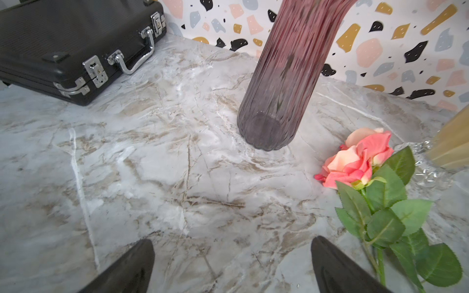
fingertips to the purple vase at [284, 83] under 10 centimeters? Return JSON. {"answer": false}
